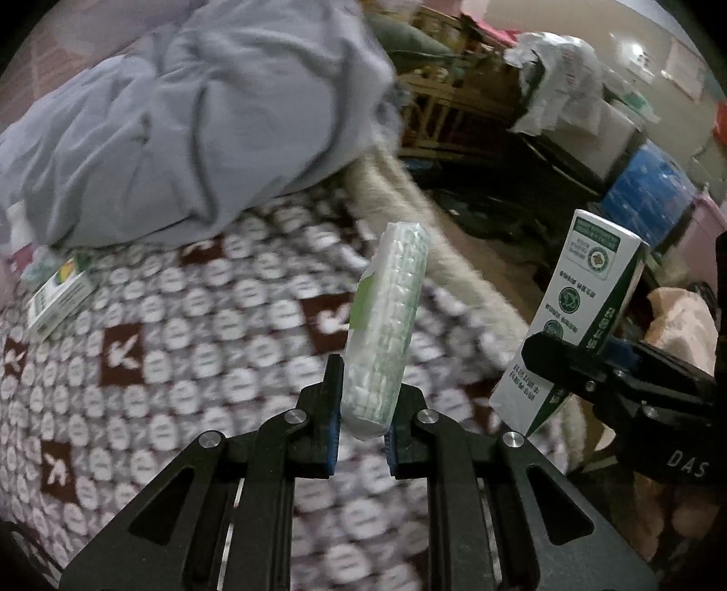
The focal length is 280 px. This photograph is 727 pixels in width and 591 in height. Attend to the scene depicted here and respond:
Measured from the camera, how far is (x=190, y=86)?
6.61 inches

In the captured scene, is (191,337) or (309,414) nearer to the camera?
(309,414)

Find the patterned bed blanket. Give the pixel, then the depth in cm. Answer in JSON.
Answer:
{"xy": [181, 363], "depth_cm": 18.5}

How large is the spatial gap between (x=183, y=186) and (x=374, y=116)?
0.637 feet

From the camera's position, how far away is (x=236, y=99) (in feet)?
0.58

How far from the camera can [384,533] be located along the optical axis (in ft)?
0.42

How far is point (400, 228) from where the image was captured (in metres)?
0.10

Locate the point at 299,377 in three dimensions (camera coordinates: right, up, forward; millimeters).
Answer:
(-43, -57, 191)

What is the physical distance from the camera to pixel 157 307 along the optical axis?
0.20 m

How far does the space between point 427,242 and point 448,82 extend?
107.5 centimetres

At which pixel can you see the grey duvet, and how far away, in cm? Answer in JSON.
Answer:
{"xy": [181, 137], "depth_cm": 18.5}

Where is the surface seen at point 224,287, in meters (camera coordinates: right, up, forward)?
(-0.118, 0.008, 0.227)

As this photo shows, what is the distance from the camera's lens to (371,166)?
268 millimetres

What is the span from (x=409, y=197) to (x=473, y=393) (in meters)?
0.19

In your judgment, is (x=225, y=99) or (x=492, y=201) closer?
(x=225, y=99)

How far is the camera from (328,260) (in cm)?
25.2

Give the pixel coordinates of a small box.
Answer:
(60, 295)

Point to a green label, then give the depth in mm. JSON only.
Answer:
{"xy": [363, 302], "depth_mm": 92}

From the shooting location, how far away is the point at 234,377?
0.18 meters

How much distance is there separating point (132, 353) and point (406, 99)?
988 mm
